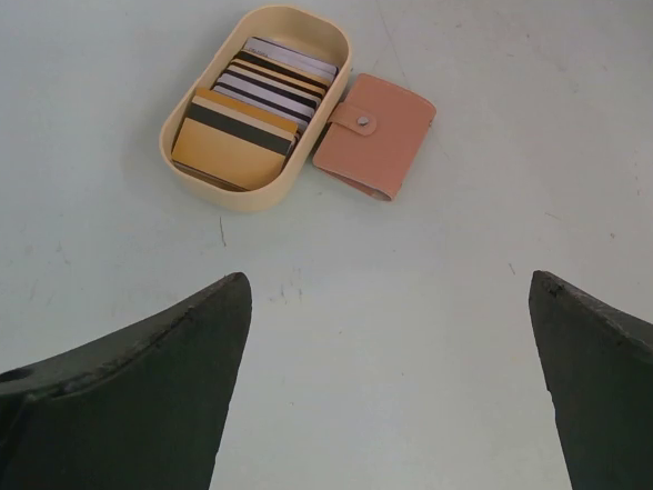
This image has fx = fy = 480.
1. In terms of width, is the card holder seen at column 380, row 122 larger than 4 centimeters?
Yes.
2. To get to the oval tan tray seen at column 285, row 23, does the card holder seen at column 380, row 122 need to travel up or down in the frame?
up
